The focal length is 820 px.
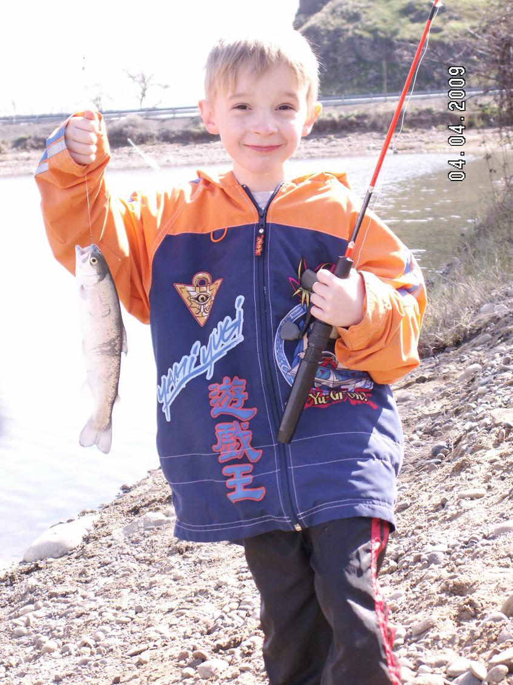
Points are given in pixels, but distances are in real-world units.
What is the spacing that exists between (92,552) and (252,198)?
3328 mm

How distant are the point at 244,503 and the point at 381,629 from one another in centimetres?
52

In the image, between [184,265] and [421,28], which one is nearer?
[184,265]

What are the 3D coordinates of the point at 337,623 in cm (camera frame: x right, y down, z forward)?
(22, 76, 221)

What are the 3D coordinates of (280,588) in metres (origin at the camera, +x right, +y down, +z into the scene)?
(0.07, 0.74, 2.46)

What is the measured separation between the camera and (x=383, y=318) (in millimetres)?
2332

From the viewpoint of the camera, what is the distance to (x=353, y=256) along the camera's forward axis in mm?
2504

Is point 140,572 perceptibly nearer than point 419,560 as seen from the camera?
No

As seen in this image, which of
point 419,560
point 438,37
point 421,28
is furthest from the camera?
point 421,28

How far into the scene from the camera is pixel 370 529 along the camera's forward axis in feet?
7.59

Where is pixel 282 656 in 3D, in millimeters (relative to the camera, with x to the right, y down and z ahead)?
(81, 972, 2535)

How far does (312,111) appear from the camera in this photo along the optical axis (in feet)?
8.99

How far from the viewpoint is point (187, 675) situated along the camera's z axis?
3273mm

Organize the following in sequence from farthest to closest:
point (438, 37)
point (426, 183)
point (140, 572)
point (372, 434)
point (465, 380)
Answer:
point (438, 37) → point (426, 183) → point (465, 380) → point (140, 572) → point (372, 434)

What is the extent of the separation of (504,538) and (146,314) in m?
1.64

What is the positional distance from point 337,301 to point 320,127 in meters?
44.5

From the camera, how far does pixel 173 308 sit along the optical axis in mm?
2613

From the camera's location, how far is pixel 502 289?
7363 mm

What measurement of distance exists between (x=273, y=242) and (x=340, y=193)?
287 millimetres

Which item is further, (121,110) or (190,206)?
(121,110)

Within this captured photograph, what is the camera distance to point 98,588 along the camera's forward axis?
15.5 ft

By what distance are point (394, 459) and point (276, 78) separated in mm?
1212

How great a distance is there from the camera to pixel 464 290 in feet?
25.2
